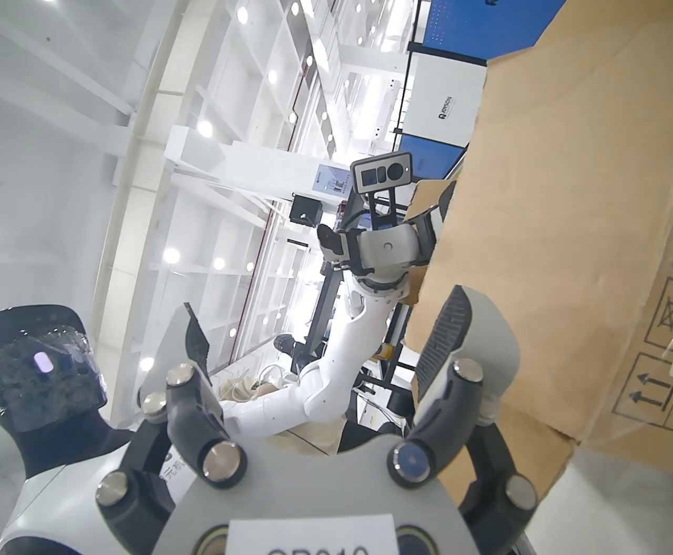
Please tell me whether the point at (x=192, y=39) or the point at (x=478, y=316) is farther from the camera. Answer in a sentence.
The point at (x=192, y=39) is farther.

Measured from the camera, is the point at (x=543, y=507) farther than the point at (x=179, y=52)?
No.

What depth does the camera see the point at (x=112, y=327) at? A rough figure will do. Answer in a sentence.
It's about 10 feet away.

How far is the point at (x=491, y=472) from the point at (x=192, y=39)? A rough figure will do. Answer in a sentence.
They're about 13 feet apart.

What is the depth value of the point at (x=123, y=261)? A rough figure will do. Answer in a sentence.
It's 9 feet away.

